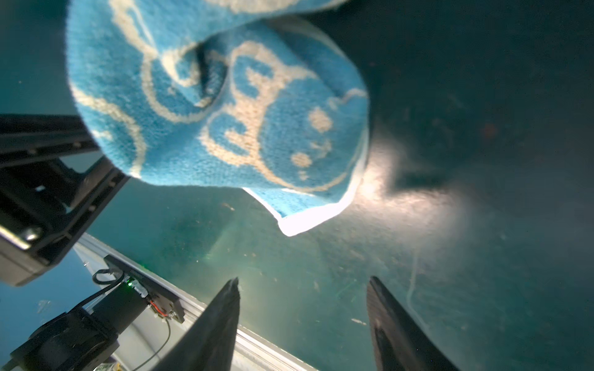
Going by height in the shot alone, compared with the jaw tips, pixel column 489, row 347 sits lower.
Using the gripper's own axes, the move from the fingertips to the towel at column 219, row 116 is 2.7 cm to the left, 7.1 cm up and 1.5 cm forward.
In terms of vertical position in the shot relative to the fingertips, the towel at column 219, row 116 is further up.
